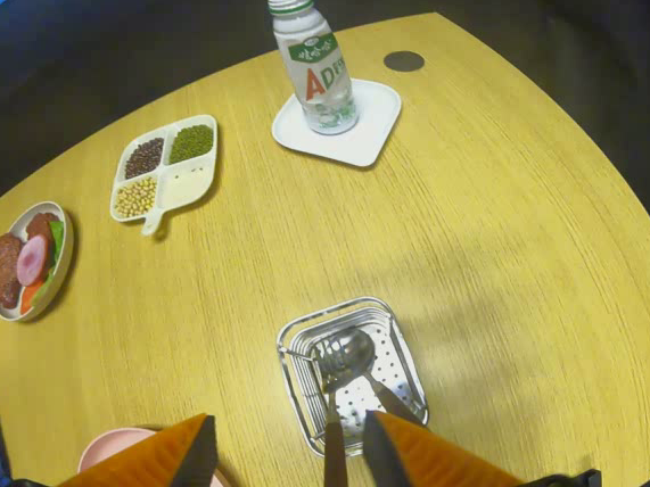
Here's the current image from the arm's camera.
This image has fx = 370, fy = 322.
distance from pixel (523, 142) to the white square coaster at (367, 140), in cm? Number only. 17.8
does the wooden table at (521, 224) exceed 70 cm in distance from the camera no
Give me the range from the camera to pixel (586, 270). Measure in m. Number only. 0.285
